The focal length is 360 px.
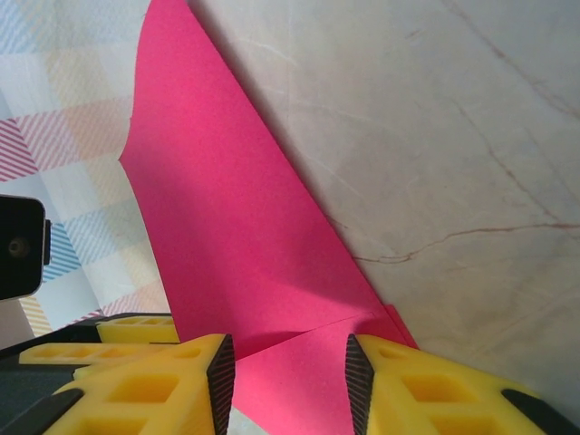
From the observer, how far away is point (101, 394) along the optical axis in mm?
63

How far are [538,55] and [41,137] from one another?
1.454 feet

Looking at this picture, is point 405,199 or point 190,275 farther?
point 190,275

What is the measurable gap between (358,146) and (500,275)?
0.112ft

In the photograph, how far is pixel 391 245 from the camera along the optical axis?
74mm

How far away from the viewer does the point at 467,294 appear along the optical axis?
0.07m

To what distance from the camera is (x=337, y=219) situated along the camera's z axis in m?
0.08

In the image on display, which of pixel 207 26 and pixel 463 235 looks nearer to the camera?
pixel 463 235

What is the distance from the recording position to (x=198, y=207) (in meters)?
0.12

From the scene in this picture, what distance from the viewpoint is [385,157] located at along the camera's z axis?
6.7 cm

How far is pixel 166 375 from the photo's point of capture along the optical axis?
71mm

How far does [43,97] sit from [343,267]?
12.12 inches

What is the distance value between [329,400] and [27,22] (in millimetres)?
285

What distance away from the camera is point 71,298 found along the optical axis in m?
0.61

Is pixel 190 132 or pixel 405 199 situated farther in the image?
pixel 190 132

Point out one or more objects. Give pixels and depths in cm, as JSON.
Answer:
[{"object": "paper", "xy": [236, 244], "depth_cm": 11.5}]

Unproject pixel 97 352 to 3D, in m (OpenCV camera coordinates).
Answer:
(-0.063, 0.045, 0.117)

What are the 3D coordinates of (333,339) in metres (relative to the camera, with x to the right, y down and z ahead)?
(0.013, 0.033, 0.098)
